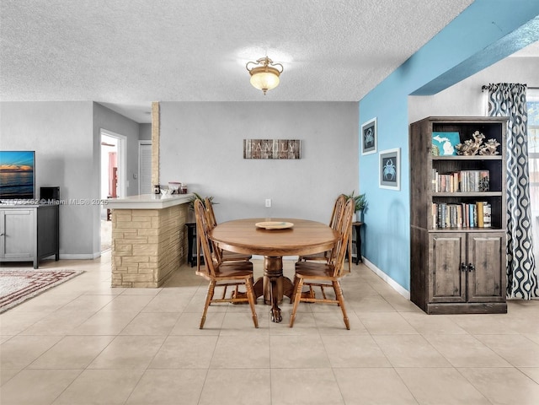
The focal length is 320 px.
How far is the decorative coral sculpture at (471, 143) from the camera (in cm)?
297.1
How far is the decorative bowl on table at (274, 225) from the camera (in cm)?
312.7
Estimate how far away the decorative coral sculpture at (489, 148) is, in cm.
294.7
